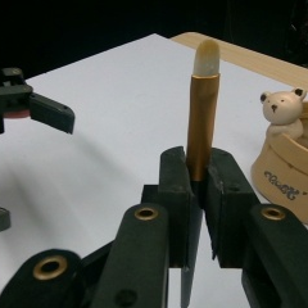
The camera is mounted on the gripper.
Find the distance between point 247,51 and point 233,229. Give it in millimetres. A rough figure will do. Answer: 536 millimetres
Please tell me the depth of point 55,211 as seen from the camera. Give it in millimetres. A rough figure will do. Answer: 275 millimetres
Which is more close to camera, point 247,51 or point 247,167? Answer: point 247,167
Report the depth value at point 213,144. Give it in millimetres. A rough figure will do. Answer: 319 millimetres
